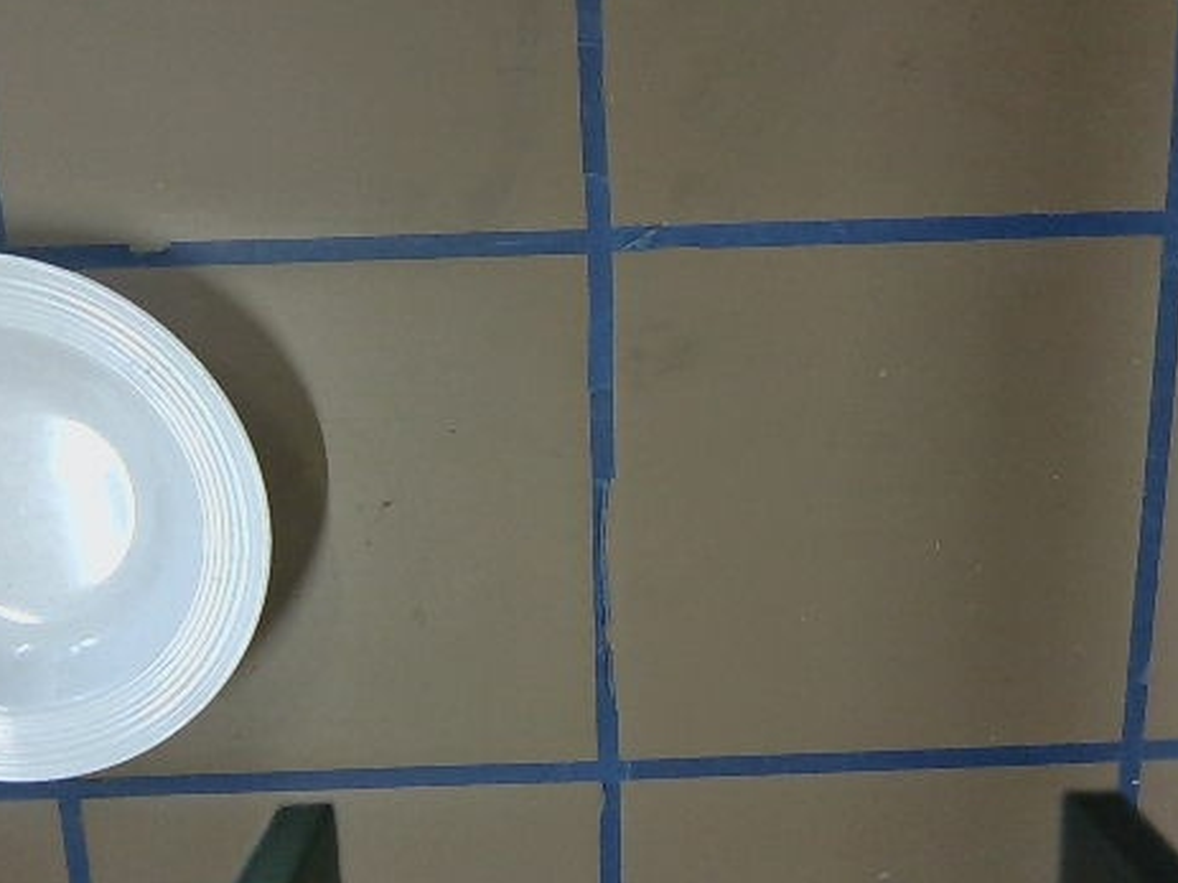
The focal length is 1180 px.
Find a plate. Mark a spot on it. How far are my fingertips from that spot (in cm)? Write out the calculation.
Where the fingertips would meet: at (690, 823), depth: about 16.0 cm
Plate: at (29, 517), depth: about 49.8 cm
Ahead = object depth - fingertip depth = 49.8 - 16.0 = 33.8 cm
Right of the fingertips: about -25.3 cm
Down from the fingertips: about -0.7 cm
Total distance = sqrt(ahead^2 + right^2 + down^2) = sqrt(33.8^2 + (-25.3)^2 + (-0.7)^2) = 42.2 cm
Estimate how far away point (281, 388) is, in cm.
49.6
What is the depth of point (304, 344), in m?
0.492
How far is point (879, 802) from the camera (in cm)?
54.2
